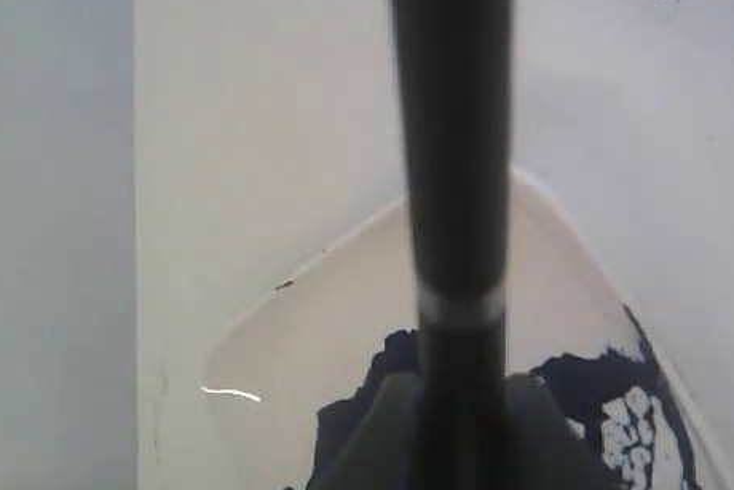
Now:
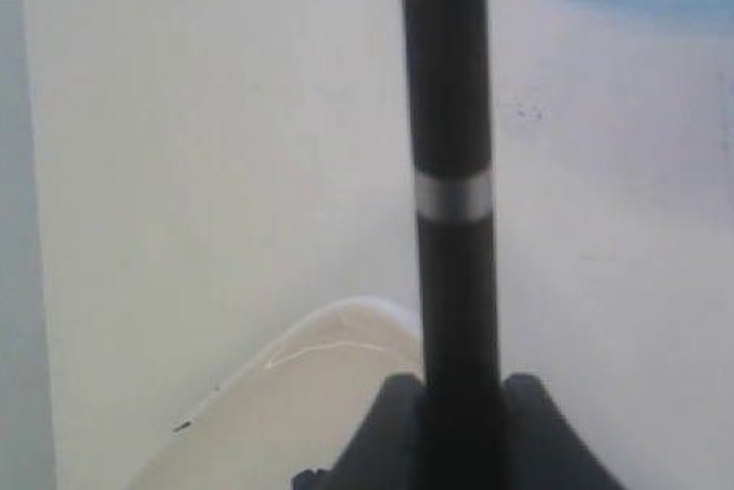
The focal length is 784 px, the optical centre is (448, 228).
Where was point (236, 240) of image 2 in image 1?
[347, 114]
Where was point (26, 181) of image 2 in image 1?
[124, 54]
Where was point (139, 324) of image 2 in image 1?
[241, 193]
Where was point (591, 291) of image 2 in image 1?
[710, 168]
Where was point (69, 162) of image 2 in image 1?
[176, 34]
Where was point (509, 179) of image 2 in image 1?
[638, 59]
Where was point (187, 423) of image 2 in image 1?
[289, 283]
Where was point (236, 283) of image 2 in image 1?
[344, 155]
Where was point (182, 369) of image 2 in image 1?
[282, 235]
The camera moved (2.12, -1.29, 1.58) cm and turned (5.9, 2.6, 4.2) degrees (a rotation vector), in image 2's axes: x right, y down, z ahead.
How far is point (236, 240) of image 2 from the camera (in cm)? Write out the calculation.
Same point in image 1: (347, 114)
Lens distortion: small
Corrected for the turn = (347, 114) rotated by (-5.9, -2.6, -4.2) degrees = (307, 204)
Parallax in x = 307 − 236 = 71 px
Pixels from centre = 307 − 448 = -141 px
Depth = (focal length × move right − pixels from centre × move ahead) / parallax = (784 × 2.12 − (-141) × 1.58) / 71 = (1662.08 − (-222.78)) / 71 = 1884.86 / 71 = 26.5 cm
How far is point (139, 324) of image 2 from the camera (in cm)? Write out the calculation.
Same point in image 1: (241, 193)
Lens distortion: small
Corrected for the turn = (241, 193) rotated by (-5.9, -2.6, -4.2) degrees = (203, 291)
Parallax in x = 203 − 139 = 64 px
Pixels from centre = 203 − 448 = -245 px
Depth = (focal length × move right − pixels from centre × move ahead) / parallax = (784 × 2.12 − (-245) × 1.58) / 64 = (1662.08 − (-387.1)) / 64 = 2049.18 / 64 = 32.0 cm
